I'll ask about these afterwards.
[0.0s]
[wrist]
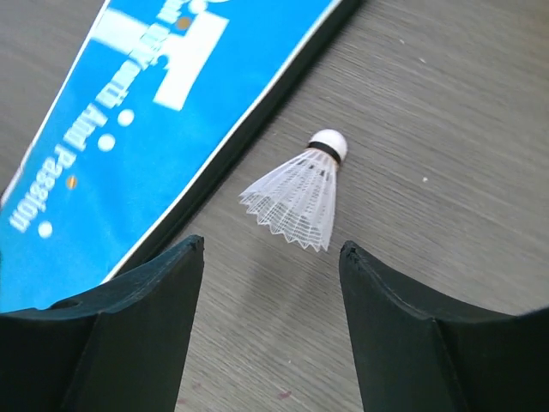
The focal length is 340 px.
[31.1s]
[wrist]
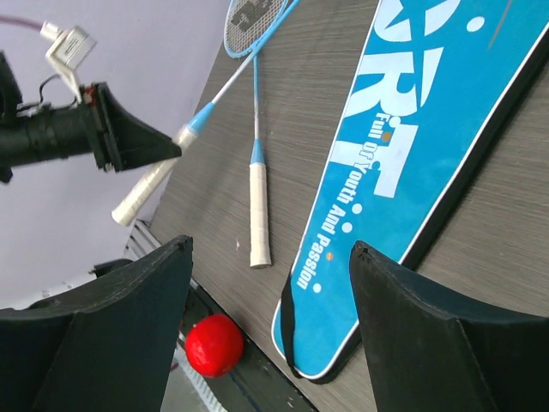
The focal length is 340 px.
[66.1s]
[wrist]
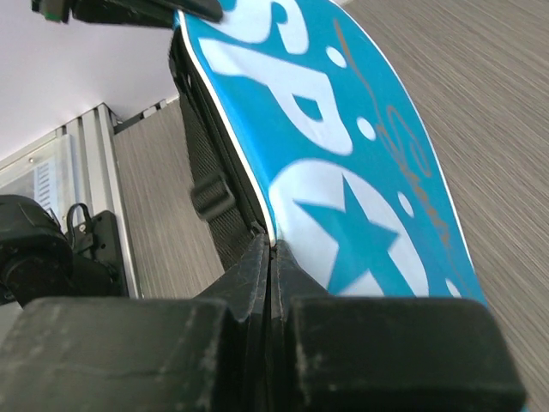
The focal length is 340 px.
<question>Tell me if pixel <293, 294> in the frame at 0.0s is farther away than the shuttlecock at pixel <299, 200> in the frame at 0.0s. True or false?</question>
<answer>true</answer>
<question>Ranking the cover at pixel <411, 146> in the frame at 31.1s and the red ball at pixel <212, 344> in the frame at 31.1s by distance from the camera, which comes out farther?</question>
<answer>the red ball</answer>
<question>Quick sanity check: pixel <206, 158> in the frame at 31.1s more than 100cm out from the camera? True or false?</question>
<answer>false</answer>
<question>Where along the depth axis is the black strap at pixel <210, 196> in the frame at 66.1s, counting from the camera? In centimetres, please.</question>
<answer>about 16.3cm</answer>
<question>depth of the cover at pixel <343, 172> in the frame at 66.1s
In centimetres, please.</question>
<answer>about 19.5cm</answer>
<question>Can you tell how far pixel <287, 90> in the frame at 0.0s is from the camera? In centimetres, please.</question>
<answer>about 25.1cm</answer>
